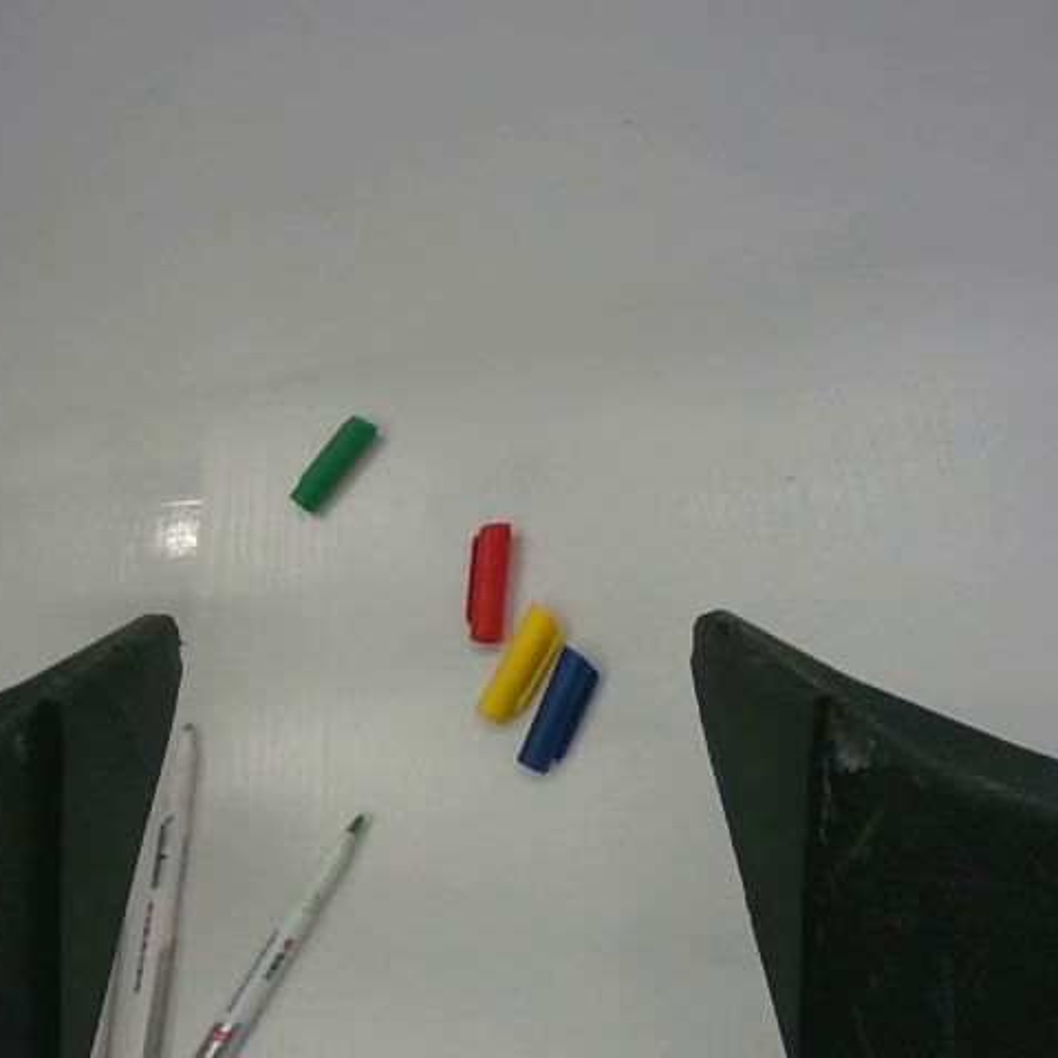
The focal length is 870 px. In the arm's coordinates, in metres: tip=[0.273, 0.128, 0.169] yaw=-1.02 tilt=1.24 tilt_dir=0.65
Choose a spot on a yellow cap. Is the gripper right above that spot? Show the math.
Yellow cap: pixel (536, 644)
Where the gripper would land: (574, 729)
Error right in the image ≈ -0.011 m
Error up in the image ≈ 0.028 m
Image right, in the arm's axes = (cos(yaw), sin(yaw)) = (cos(-1.02), sin(-1.02)) = (0.523, -0.852)
Image up, in the arm's axes = (-sin(yaw), cos(yaw)) = (0.852, 0.523)
Move = error right · image right + error up · image up = -0.011 · (0.523, -0.852) + 0.028 · (0.852, 0.523) = (0.018, 0.024) m
New position = tip + move = (0.273, 0.128) + (0.018, 0.024) = (0.291, 0.152) m
Distance to move = √(0.018² + 0.024²) = 0.030 m
Lined up (within 0.02 m)? 0.030 ≥ 0.02, so no
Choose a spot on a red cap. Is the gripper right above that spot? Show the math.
Red cap: pixel (486, 600)
Where the gripper would land: (574, 729)
Error right in the image ≈ -0.028 m
Error up in the image ≈ 0.044 m
Image right, in the arm's axes = (cos(yaw), sin(yaw)) = (cos(-1.02), sin(-1.02)) = (0.523, -0.852)
Image up, in the arm's axes = (-sin(yaw), cos(yaw)) = (0.852, 0.523)
Move = error right · image right + error up · image up = -0.028 · (0.523, -0.852) + 0.044 · (0.852, 0.523) = (0.023, 0.047) m
New position = tip + move = (0.273, 0.128) + (0.023, 0.047) = (0.296, 0.175) m
Distance to move = √(0.023² + 0.047²) = 0.052 m
Lined up (within 0.02 m)? 0.052 ≥ 0.02, so no
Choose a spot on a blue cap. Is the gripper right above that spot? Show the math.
Blue cap: pixel (574, 677)
Where the gripper would land: (574, 729)
Error right in the image ≈ 0.001 m
Error up in the image ≈ 0.016 m
Image right, in the arm's axes = (cos(yaw), sin(yaw)) = (cos(-1.02), sin(-1.02)) = (0.523, -0.852)
Image up, in the arm's axes = (-sin(yaw), cos(yaw)) = (0.852, 0.523)
Move = error right · image right + error up · image up = 0.001 · (0.523, -0.852) + 0.016 · (0.852, 0.523) = (0.014, 0.008) m
New position = tip + move = (0.273, 0.128) + (0.014, 0.008) = (0.287, 0.136) m
Distance to move = √(0.014² + 0.008²) = 0.016 m
Lined up (within 0.02 m)? 0.016 < 0.02, so yes
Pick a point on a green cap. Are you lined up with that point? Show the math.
Green cap: pixel (353, 435)
Where the gripper would land: (574, 729)
Error right in the image ≈ -0.077 m
Error up in the image ≈ 0.113 m
Image right, in the arm's axes = (cos(yaw), sin(yaw)) = (cos(-1.02), sin(-1.02)) = (0.523, -0.852)
Image up, in the arm's axes = (-sin(yaw), cos(yaw)) = (0.852, 0.523)
Move = error right · image right + error up · image up = -0.077 · (0.523, -0.852) + 0.113 · (0.852, 0.523) = (0.056, 0.125) m
New position = tip + move = (0.273, 0.128) + (0.056, 0.125) = (0.329, 0.253) m
Distance to move = √(0.056² + 0.125²) = 0.137 m
Lined up (within 0.02 m)? 0.137 ≥ 0.02, so no
